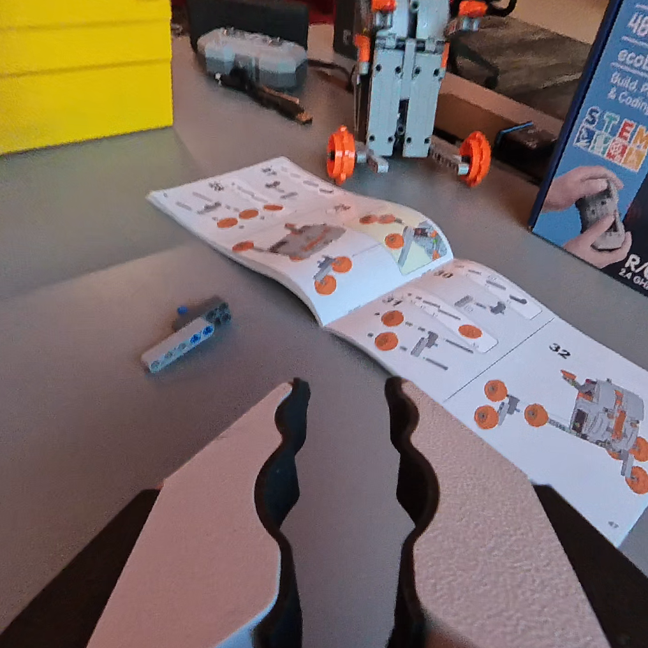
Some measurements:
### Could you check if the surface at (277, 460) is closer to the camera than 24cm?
yes

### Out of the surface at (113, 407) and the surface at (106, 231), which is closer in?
surface at (113, 407)

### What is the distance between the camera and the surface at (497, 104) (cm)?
64.1

